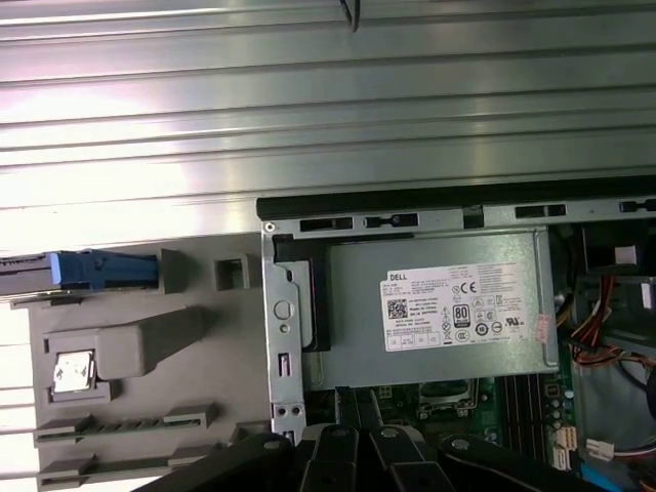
the depth at the spot at (557, 33)? Answer: ~390 mm
Which of these is closer to the viewer: the spot at (262, 121) or the spot at (0, 291)? Answer: The spot at (0, 291)
Compute the depth of the spot at (324, 273) in camera coordinates. Answer: ~207 mm
Check whether the distance from the camera to the spot at (573, 466) exceeds 700 mm. Answer: No
Determine the distance from the spot at (53, 162) to the spot at (324, 273). Answer: ~322 mm
Say the depth of the spot at (53, 162). Answer: ~377 mm
For this image, determine the depth of the spot at (571, 88). Answer: ~388 mm
